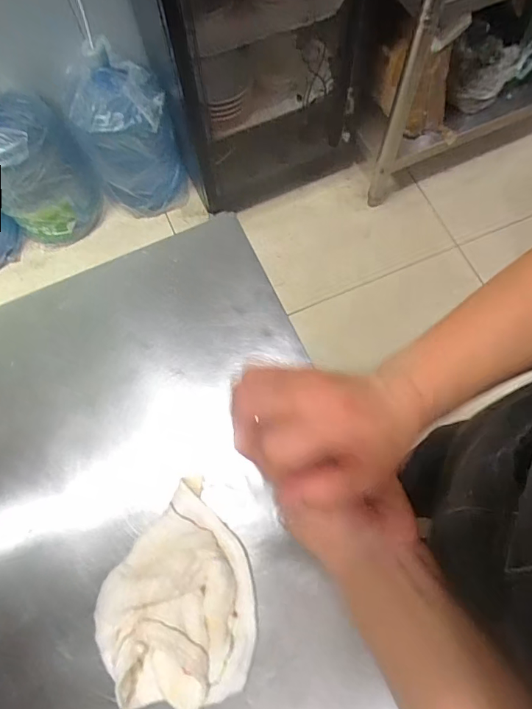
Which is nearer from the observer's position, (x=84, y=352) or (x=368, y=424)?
(x=368, y=424)

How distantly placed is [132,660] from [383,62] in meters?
1.556

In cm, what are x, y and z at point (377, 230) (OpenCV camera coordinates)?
(35.8, -39.8, 150.7)

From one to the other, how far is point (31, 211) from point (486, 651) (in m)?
1.453

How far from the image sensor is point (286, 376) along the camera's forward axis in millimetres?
268

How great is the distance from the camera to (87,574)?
1.509 ft

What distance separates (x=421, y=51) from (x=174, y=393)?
1137mm

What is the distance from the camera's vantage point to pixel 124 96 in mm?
1182

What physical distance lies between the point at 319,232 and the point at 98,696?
133.8 cm

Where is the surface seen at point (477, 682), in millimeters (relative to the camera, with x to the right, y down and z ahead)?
(108, 167, 236)

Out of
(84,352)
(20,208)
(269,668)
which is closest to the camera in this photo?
(269,668)

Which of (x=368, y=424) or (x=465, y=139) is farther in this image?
(x=465, y=139)

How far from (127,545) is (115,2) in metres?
1.322

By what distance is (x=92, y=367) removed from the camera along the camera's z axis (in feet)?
1.733

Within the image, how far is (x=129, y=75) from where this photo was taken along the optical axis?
1.183m

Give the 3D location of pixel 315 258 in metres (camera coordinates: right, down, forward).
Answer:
(0.156, -0.303, 1.482)

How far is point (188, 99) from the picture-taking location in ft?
3.635

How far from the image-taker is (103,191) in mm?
1374

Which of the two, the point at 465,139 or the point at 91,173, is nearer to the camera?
the point at 91,173

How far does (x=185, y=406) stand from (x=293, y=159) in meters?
1.174

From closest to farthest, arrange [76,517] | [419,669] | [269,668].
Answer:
[419,669]
[269,668]
[76,517]

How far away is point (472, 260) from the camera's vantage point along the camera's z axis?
59.44 inches

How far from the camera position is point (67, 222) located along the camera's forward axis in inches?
55.82
